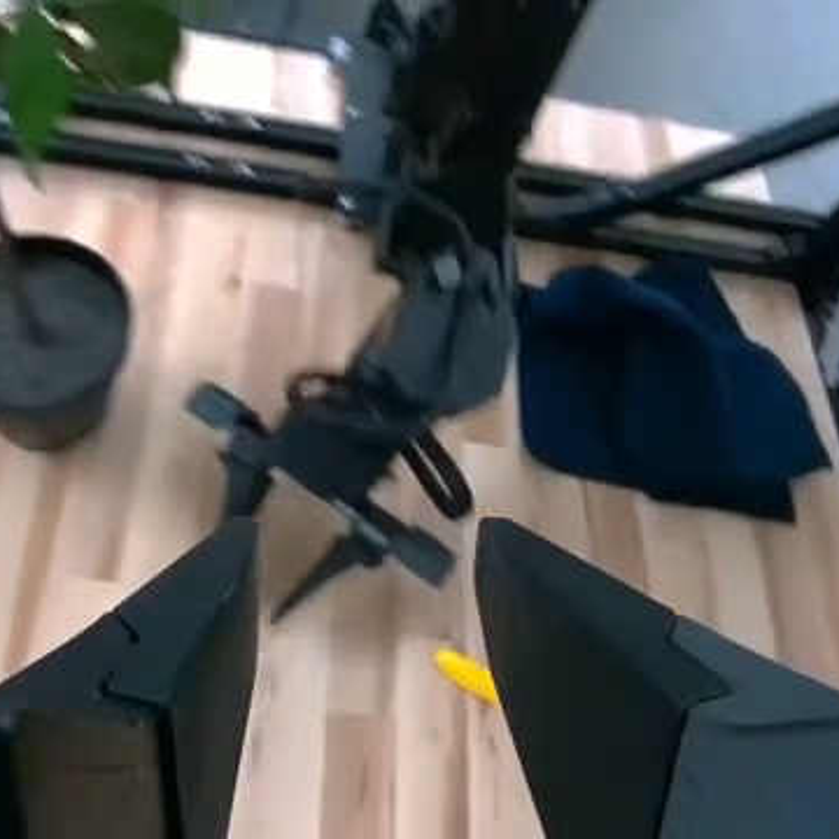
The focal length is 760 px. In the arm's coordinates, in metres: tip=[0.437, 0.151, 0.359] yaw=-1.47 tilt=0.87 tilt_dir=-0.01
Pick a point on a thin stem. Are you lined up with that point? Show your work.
Thin stem: pixel (10, 271)
Spot straight below the gripper: (251, 775)
Gap right in the picture ≈ -0.144 m
Gap up in the picture ≈ 0.232 m
Picture right, in the arm's axes = (cos(yaw), sin(yaw)) = (cos(-1.47), sin(-1.47)) = (0.101, -0.995)
Picture up, in the arm's axes = (-sin(yaw), cos(yaw)) = (0.995, 0.101)
Move = gap right × picture right + gap up × picture up = -0.144 × (0.101, -0.995) + 0.232 × (0.995, 0.101) = (0.216, 0.167) m
Goal = tip + move = (0.437, 0.151) + (0.216, 0.167) = (0.653, 0.318) m
Distance to move = √(0.216² + 0.167²) = 0.273 m
Lined up (within 0.02 m)? 0.273 ≥ 0.02, so no
